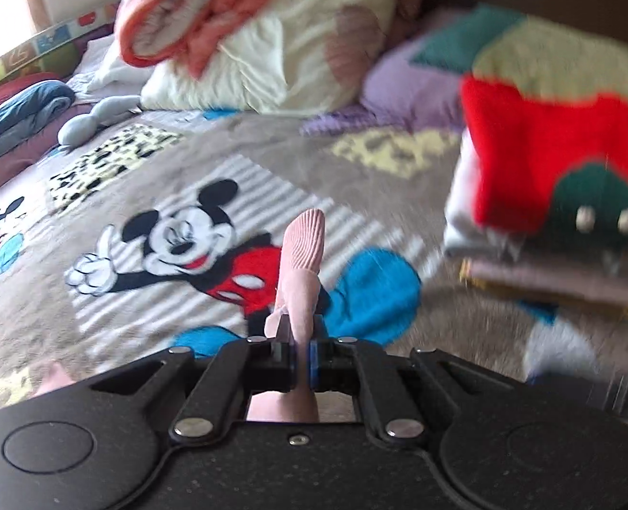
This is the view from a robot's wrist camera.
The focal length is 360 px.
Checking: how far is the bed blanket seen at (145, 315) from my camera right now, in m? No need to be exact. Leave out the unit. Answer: 0.31
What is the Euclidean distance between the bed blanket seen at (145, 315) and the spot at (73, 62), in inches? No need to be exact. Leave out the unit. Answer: 59
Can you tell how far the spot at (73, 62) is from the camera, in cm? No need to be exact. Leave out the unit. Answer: 113
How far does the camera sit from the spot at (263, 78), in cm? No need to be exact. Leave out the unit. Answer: 56
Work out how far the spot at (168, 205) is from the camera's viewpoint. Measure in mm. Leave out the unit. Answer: 437
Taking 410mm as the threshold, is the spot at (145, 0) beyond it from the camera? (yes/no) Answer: yes
